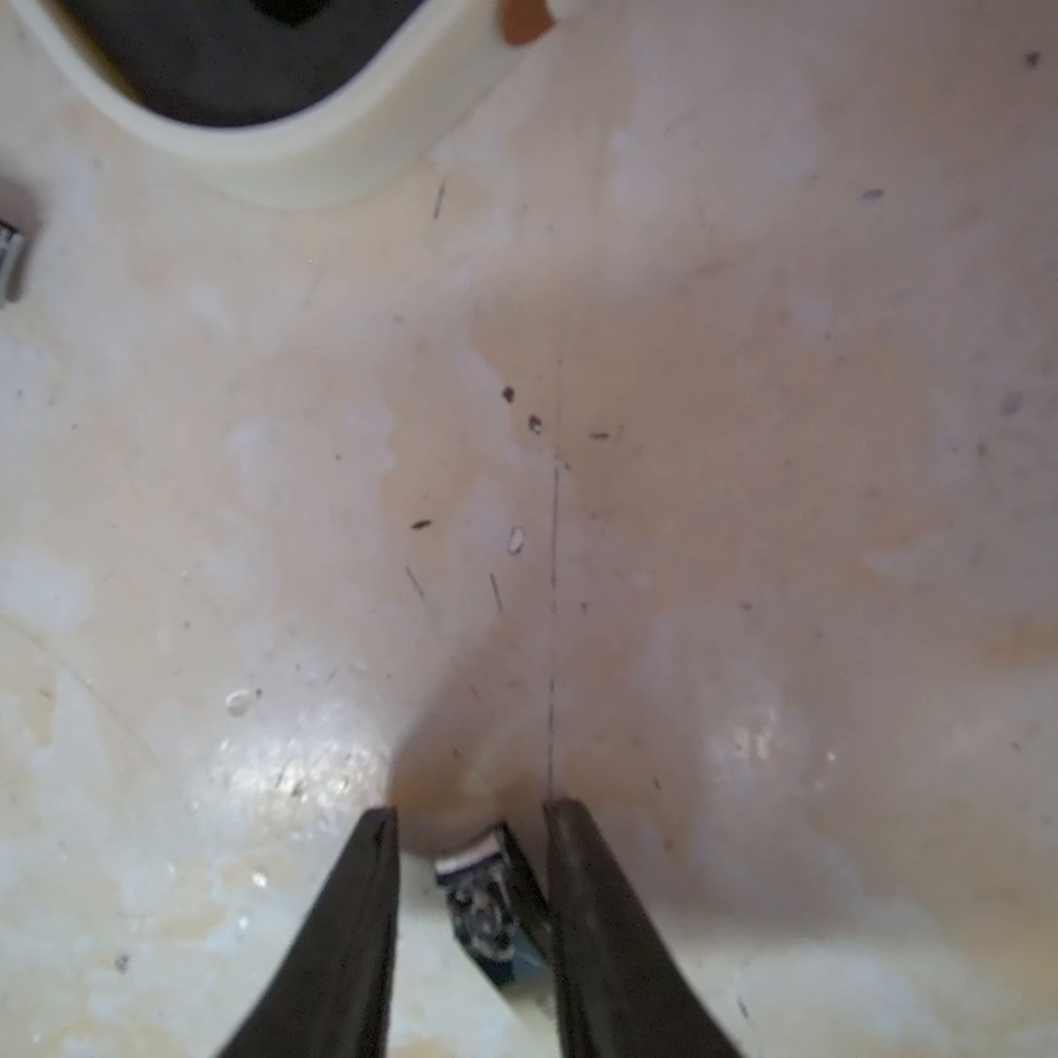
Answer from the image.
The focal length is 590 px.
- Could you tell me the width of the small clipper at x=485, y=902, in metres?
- Looks like 0.016 metres.
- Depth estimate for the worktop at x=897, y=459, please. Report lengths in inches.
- Maybe 3.3 inches.
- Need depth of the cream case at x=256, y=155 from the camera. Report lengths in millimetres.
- Looks like 70 millimetres.
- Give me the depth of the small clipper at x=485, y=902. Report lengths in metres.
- Roughly 0.097 metres.
